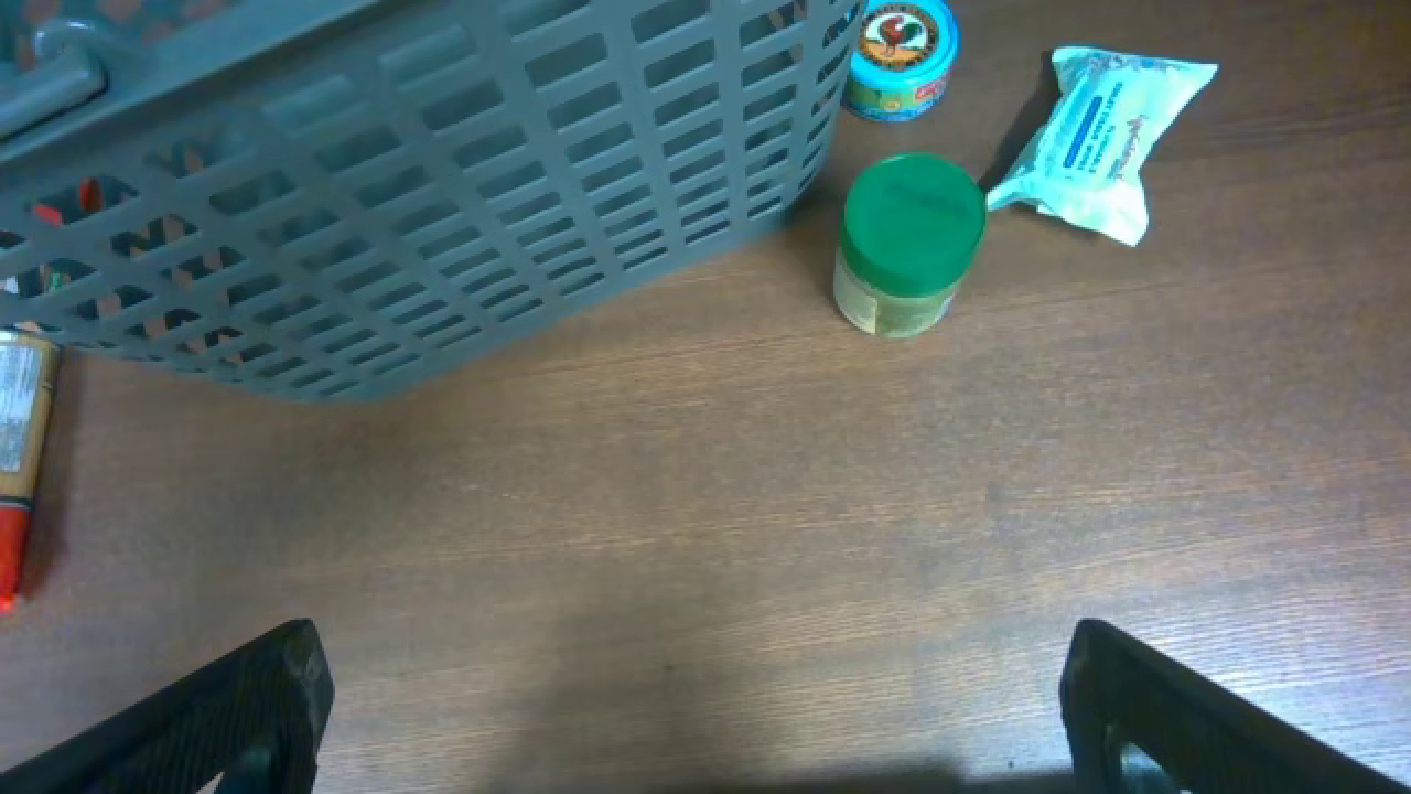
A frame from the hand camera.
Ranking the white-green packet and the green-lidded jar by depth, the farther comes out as the white-green packet.
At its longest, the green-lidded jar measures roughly 4 in.
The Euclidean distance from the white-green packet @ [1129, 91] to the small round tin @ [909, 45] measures 5 in.
